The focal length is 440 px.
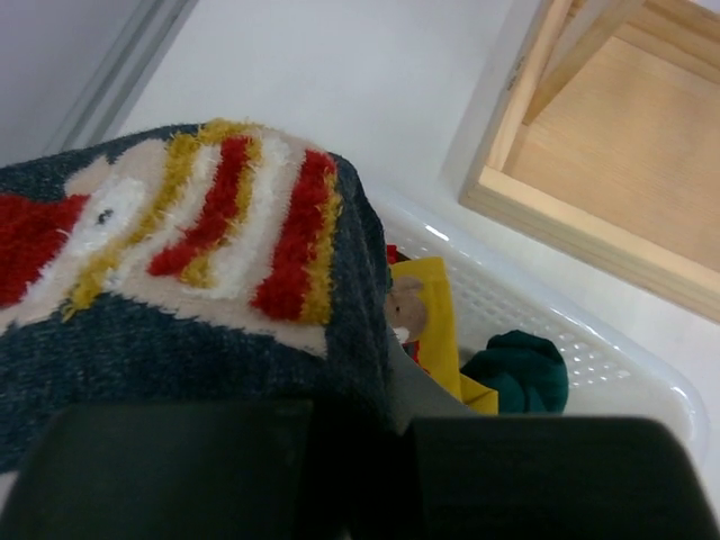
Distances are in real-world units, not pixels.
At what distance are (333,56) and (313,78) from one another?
0.093ft

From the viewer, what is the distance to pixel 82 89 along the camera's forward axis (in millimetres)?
387

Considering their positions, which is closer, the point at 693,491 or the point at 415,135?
the point at 693,491

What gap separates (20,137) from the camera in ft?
1.183

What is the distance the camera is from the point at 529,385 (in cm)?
27.9

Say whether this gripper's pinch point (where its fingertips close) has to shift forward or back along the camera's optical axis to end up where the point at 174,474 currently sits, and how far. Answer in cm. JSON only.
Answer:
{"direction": "back", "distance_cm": 11.8}

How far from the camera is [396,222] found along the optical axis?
26.6 centimetres

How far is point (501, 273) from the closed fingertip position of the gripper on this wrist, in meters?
0.137

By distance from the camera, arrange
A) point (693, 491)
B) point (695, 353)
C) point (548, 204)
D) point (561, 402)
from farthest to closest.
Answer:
point (695, 353) → point (548, 204) → point (561, 402) → point (693, 491)

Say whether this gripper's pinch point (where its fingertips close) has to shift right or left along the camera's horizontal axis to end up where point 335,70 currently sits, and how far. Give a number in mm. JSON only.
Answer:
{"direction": "left", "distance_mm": 28}

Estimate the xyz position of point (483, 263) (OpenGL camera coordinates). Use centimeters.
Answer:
(6.9, 0.4, -26.0)

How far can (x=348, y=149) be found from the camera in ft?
1.235

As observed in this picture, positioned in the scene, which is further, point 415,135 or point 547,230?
point 415,135

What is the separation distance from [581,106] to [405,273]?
27.7cm

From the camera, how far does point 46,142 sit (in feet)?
1.237

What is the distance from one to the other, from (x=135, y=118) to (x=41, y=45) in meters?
0.084

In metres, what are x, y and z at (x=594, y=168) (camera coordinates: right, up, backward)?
(0.204, 0.091, -0.388)

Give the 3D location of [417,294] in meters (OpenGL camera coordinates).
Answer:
(0.028, -0.013, -0.240)

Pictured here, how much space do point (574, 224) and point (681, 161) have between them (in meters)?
0.163

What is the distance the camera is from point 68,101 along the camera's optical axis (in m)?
0.382

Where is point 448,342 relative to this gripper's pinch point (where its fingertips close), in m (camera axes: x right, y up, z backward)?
(0.043, -0.019, -0.084)

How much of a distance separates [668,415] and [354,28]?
38.8 cm

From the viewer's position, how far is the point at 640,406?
0.906 ft

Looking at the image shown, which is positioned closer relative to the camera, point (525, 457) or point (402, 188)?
point (525, 457)

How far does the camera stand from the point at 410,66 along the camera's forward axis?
0.396 metres

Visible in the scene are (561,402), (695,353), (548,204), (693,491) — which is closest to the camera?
(693,491)

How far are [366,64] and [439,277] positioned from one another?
9.57 inches
